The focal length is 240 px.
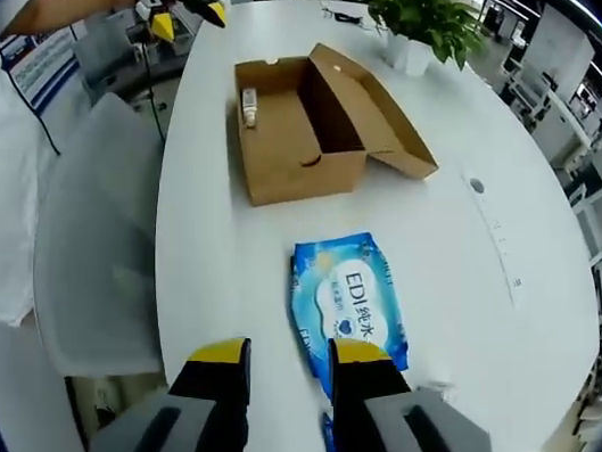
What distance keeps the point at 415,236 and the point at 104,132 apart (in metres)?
0.516

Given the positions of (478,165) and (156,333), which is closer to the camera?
(156,333)

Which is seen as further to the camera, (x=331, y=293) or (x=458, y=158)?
(x=458, y=158)

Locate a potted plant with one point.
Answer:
[425, 16]

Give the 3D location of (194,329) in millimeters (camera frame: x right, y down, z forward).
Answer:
(-138, 134, 268)

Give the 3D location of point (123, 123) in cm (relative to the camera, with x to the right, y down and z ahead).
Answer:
(-30.7, -18.4, 30.6)

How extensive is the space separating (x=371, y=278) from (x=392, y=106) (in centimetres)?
35.8

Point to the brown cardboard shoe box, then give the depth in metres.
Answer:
[299, 136], 0.414 metres

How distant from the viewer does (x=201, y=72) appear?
0.538m

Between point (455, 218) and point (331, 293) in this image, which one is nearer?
point (331, 293)

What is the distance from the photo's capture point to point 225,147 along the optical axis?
40.1 cm

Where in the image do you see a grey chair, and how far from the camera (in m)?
(96, 261), 0.219 m

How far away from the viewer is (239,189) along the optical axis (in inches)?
14.26

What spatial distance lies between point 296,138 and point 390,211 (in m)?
0.206

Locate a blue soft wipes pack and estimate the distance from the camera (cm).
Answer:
(347, 301), 25.8 cm

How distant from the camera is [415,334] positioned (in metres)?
0.276

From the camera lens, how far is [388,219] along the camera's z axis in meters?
0.350

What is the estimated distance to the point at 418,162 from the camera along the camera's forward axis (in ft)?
1.015

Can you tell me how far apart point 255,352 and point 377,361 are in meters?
0.224

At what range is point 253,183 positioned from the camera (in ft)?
0.966

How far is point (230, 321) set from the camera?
277mm
